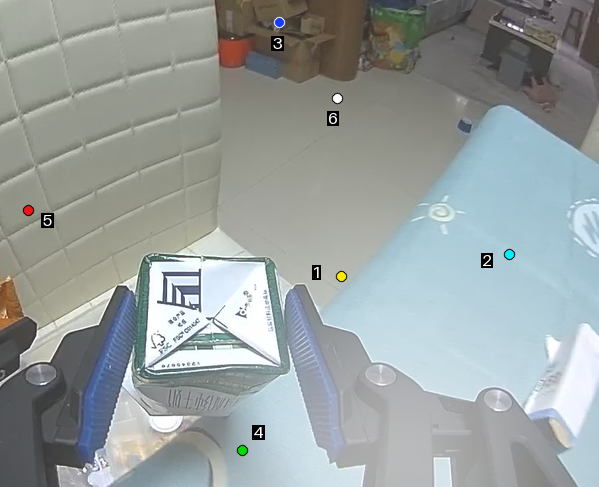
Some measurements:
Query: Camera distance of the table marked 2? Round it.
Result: I'd say 30 centimeters.
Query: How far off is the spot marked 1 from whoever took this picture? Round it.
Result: Around 125 centimeters.
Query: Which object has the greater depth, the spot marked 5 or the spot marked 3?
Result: It's the spot marked 3.
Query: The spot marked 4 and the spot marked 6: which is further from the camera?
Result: The spot marked 6, I'd say.
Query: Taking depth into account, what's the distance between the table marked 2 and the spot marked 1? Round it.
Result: 96 centimeters
